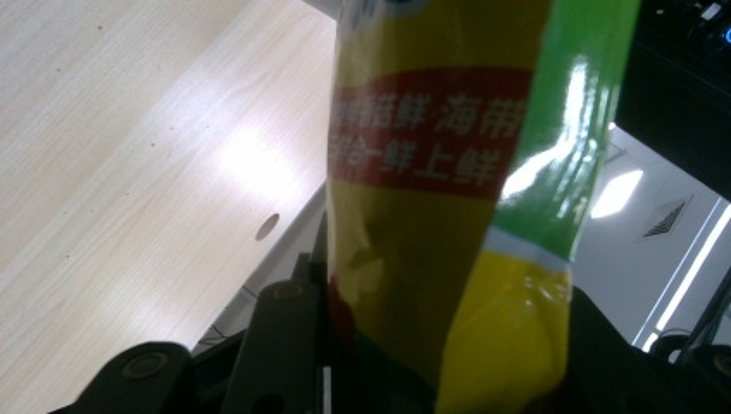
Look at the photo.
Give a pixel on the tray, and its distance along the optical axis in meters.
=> The camera can't see the tray from here.
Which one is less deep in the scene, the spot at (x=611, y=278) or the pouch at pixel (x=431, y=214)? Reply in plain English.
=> That would be the pouch at pixel (x=431, y=214).
